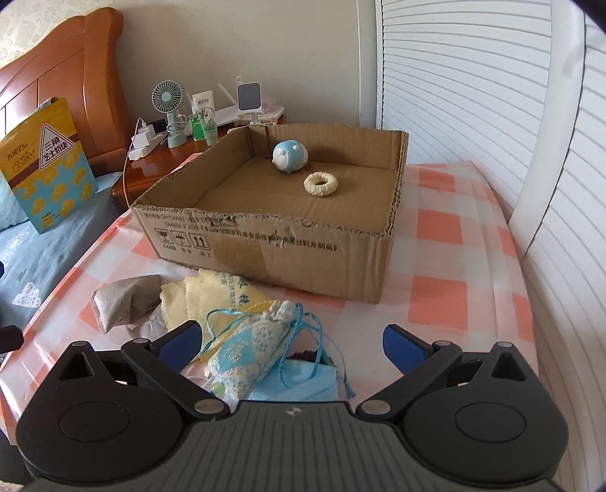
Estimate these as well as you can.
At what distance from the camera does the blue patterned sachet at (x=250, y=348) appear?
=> 169mm
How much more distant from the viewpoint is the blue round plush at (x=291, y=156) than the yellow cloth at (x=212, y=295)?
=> 133mm
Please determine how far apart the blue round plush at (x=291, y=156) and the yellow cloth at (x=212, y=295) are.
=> 222mm
